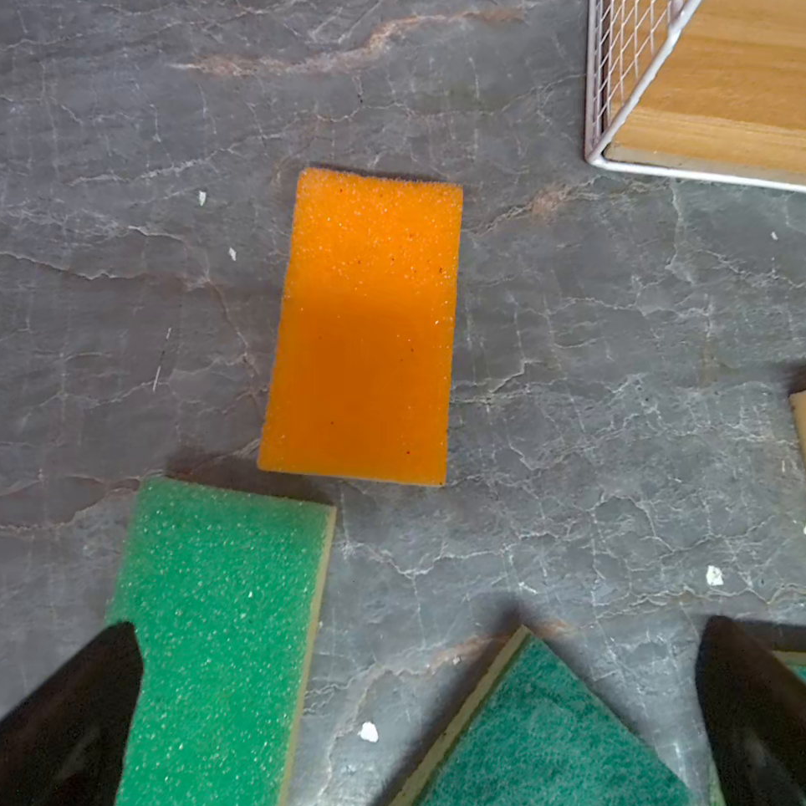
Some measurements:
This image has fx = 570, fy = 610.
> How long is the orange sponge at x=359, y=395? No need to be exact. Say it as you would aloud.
Eleven centimetres
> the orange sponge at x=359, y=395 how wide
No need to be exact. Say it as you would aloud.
Seven centimetres
